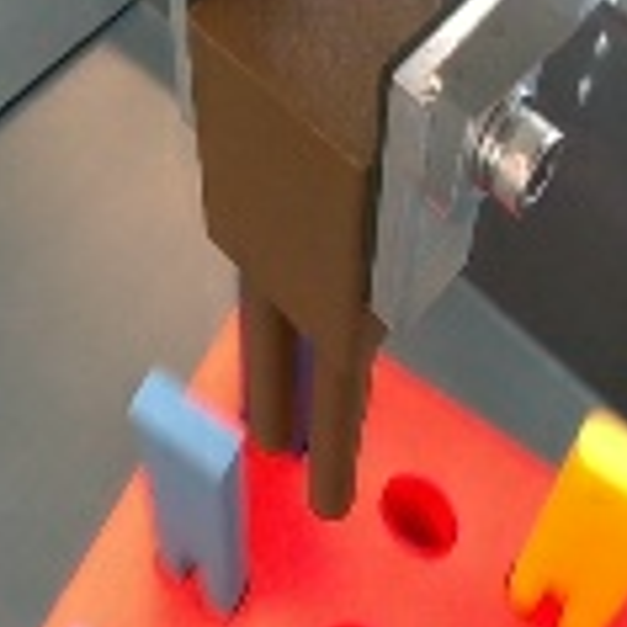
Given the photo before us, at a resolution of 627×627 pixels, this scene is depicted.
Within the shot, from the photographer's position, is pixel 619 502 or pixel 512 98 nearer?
pixel 512 98

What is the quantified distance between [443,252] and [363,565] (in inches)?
10.38

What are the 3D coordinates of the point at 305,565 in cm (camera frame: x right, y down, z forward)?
(-0.4, 8.6, 37.5)

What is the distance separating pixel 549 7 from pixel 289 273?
6.0 cm

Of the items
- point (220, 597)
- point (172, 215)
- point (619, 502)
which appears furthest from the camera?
point (172, 215)

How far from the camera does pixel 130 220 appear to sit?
52.0 cm

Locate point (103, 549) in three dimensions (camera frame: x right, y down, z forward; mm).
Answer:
(-96, 81, 373)

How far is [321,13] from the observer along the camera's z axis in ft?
0.44

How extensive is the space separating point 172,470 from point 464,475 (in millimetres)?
161

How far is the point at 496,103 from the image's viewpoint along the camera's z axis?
0.346 ft

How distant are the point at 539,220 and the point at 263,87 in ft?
1.13

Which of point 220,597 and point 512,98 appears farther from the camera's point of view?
point 220,597

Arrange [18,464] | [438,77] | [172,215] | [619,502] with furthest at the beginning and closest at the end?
[172,215] > [18,464] > [619,502] > [438,77]

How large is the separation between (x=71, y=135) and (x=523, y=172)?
1.593 feet

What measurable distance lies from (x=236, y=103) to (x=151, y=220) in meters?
0.40

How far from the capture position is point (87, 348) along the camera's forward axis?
0.48 meters

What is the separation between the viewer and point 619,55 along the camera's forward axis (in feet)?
1.22

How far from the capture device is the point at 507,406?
47.5cm

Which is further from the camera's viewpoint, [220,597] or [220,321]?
[220,321]

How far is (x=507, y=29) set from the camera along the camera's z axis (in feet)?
0.35

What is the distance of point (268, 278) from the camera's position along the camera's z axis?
154 mm

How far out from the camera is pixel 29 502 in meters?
0.43

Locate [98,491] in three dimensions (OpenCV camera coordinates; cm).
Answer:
(-11.5, 7.2, 43.9)
